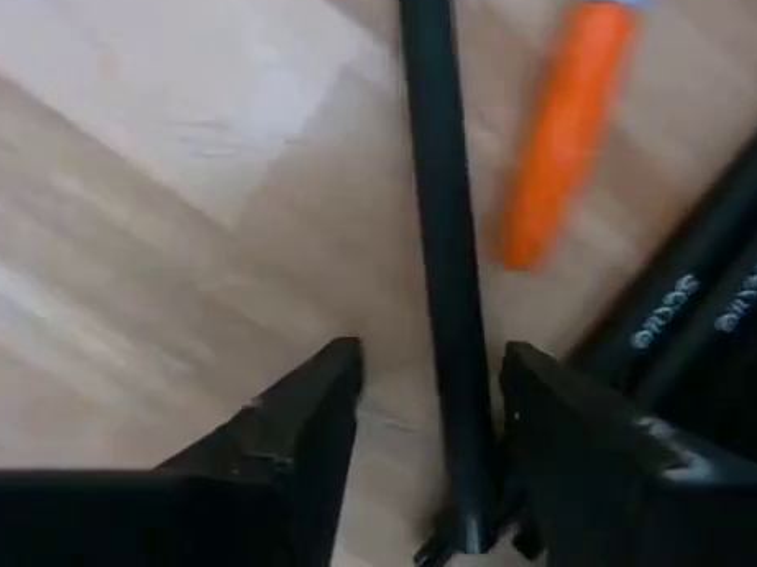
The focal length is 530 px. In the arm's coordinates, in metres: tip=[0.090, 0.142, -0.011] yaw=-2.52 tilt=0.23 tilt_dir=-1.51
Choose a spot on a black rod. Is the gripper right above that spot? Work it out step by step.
Black rod: pixel (440, 257)
Going straight down, the gripper lands at: (428, 364)
Error right in the picture: about 0.000 m
Error up in the picture: about 0.023 m
Picture right, in the arm's axes = (cos(yaw), sin(yaw)) = (cos(-2.52), sin(-2.52)) = (-0.813, -0.582)
Picture up, in the arm's axes = (-sin(yaw), cos(yaw)) = (0.582, -0.813)
Move = error right * picture right + error up * picture up = 0.000 * (-0.813, -0.582) + 0.023 * (0.582, -0.813) = (0.013, -0.019) m
Target = tip + move = (0.090, 0.142) + (0.013, -0.019) = (0.103, 0.123) m
Distance to move = sqrt(0.013^2 + (-0.019)^2) = 0.023 m
Lined up (within 0.02 m)? 0.023 >= 0.02, so no
